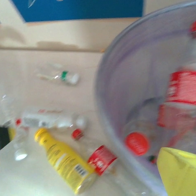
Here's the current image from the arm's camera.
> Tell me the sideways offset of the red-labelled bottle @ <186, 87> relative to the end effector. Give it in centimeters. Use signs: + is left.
-14.9
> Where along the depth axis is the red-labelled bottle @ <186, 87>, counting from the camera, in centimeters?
21.6
